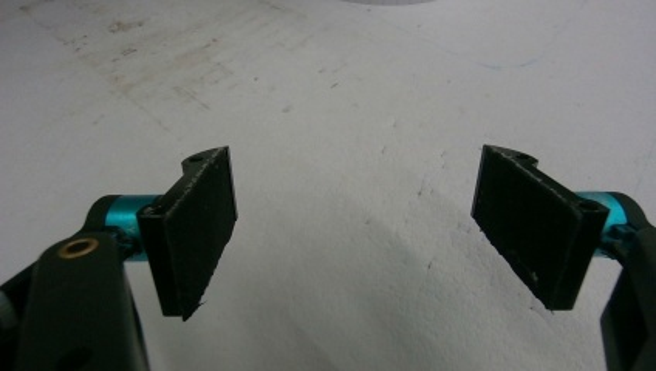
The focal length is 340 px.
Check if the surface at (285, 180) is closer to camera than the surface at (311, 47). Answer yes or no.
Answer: yes
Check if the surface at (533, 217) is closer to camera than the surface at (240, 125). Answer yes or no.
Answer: yes
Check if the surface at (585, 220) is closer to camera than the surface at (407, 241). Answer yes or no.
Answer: yes
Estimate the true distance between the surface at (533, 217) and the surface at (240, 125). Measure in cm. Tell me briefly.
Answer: 13.1 cm or so.
